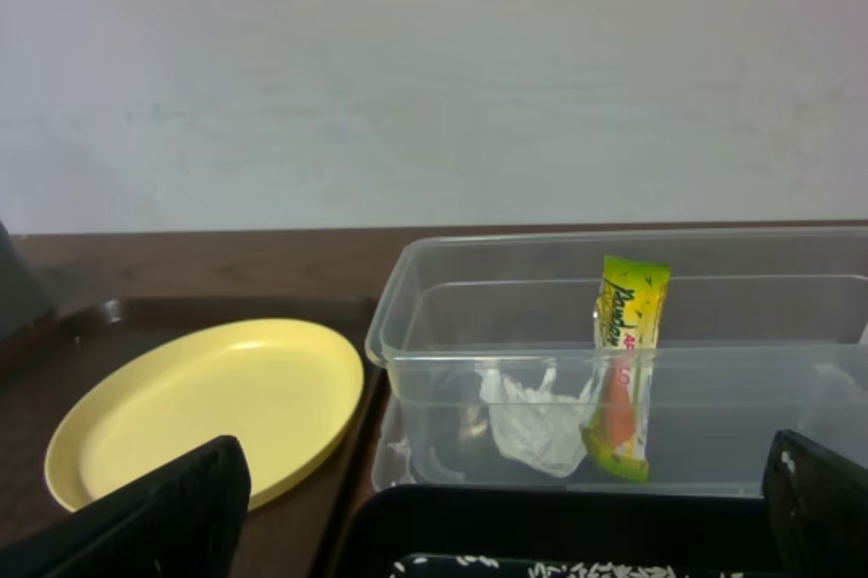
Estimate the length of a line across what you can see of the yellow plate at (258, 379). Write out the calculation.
Physical size ≈ 18.2 cm
Opposite edges: (67, 417), (354, 411)
Size in pixels = √((354 - 67)² + (417 - 411)²) = 287 px
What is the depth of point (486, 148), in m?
0.578
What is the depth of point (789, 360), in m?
0.230
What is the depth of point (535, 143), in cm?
57.2
